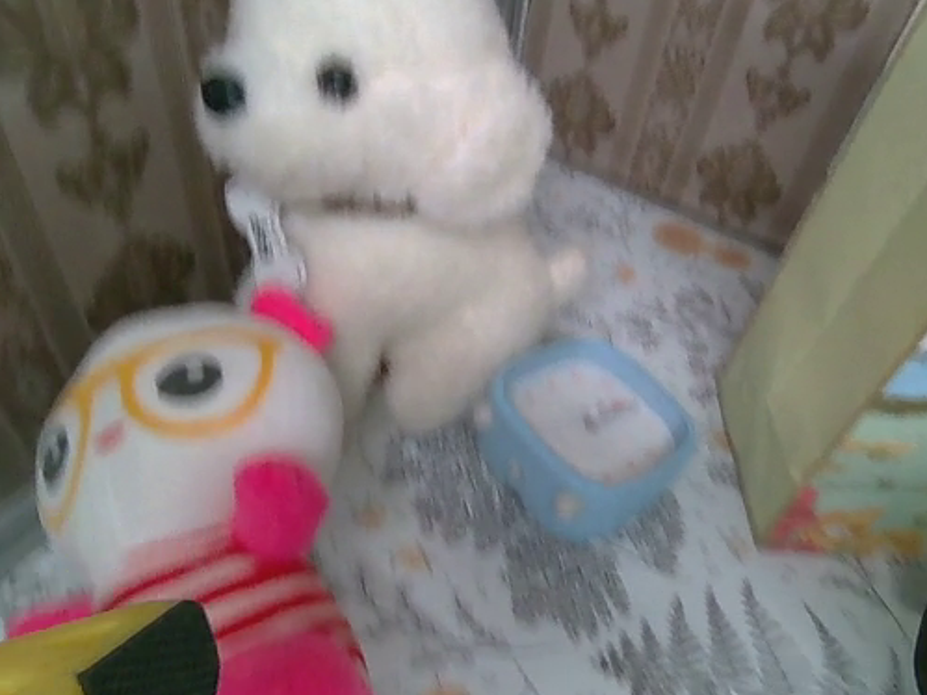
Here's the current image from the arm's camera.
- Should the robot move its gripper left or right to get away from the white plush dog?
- right
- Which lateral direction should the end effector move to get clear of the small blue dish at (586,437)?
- left
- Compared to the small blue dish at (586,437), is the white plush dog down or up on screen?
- up
